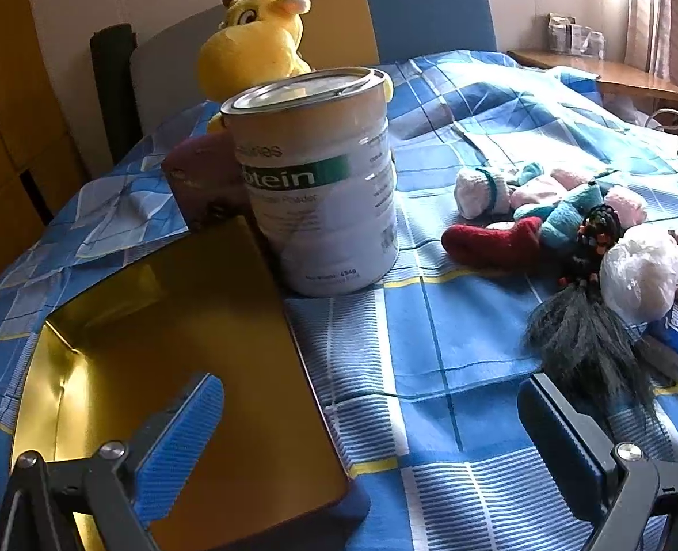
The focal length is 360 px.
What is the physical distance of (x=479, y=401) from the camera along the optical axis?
0.654 feet

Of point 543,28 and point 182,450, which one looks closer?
point 182,450

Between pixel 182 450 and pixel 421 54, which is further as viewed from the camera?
pixel 421 54

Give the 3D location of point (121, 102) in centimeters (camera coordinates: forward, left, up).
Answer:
(90.8, 73.9, 56.4)

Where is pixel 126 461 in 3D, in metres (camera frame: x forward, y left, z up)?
(0.064, 0.051, -0.043)

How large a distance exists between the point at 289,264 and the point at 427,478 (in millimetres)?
191

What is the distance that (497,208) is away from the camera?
32.8 cm

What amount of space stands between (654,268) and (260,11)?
1.296 ft

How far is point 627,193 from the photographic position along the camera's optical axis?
275 mm

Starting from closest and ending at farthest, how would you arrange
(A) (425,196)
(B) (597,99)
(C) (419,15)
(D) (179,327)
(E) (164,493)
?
1. (E) (164,493)
2. (D) (179,327)
3. (A) (425,196)
4. (B) (597,99)
5. (C) (419,15)

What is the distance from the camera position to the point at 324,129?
209mm

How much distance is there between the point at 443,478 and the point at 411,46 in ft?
3.25

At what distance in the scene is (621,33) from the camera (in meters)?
0.89

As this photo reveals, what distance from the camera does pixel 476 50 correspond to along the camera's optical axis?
0.81 m

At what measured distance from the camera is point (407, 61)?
792 millimetres

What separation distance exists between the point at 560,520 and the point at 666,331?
5.91 inches

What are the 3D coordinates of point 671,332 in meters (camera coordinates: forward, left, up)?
(0.164, -0.232, -0.042)

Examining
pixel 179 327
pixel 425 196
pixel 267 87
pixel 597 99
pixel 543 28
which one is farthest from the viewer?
pixel 543 28

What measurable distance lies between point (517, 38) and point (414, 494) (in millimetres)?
1491

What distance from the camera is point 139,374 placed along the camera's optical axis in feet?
0.90

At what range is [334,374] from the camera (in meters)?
0.23

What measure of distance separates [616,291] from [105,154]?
63.33 inches

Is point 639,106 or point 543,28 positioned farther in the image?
point 543,28
